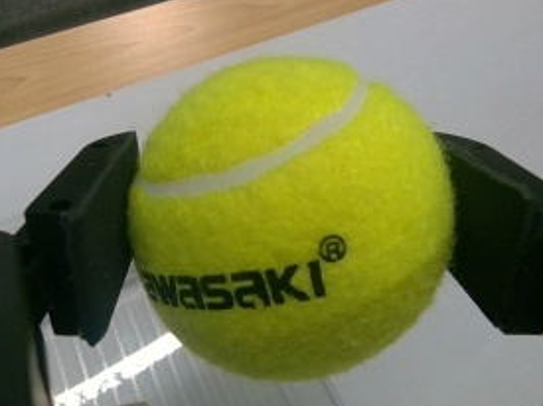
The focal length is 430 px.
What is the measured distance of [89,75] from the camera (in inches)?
13.11

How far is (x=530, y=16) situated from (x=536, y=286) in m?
0.395

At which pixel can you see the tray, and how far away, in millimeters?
(131, 377), 215 millimeters

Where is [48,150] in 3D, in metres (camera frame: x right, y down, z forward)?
(-0.147, -0.034, 0.275)

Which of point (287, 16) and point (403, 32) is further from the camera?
point (287, 16)

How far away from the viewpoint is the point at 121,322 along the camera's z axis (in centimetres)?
22.7

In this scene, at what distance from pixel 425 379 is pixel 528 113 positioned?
219mm

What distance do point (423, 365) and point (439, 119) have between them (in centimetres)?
17.5

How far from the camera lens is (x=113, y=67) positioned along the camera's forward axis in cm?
33.9

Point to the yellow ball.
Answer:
[291, 219]

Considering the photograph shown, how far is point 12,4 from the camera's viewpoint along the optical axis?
1253 millimetres

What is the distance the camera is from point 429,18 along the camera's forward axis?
0.368 m

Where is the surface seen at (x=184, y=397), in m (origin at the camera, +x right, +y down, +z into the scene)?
(-0.044, 0.098, 0.214)

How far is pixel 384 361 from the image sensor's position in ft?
0.767

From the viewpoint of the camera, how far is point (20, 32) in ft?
3.956

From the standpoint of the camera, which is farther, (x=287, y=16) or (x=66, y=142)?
(x=287, y=16)

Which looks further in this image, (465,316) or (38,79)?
(38,79)

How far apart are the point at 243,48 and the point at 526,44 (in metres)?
0.238

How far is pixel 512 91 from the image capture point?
13.26 inches
